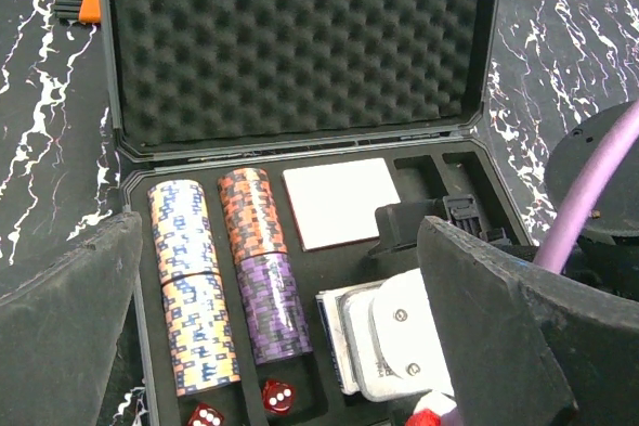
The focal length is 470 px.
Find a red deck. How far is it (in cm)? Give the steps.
Location: (337, 204)
Endpoints: (337, 163), (350, 242)
Span in the image = √((350 − 337)² + (242 − 163)²) = 80 px
True span ≈ 6.5 cm
Depth = focal length × true span ÷ span in the image = 470 × 6.5 ÷ 80 = 38.2 cm
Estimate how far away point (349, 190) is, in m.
0.372
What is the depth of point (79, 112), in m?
0.407
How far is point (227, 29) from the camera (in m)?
0.358
